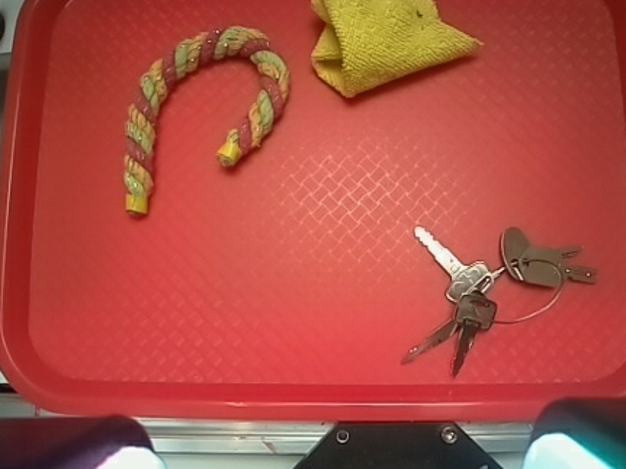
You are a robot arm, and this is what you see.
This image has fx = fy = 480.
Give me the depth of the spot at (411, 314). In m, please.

0.281

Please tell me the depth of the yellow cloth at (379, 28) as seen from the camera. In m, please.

0.287

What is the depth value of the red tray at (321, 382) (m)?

0.277

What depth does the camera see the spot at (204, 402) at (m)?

0.266

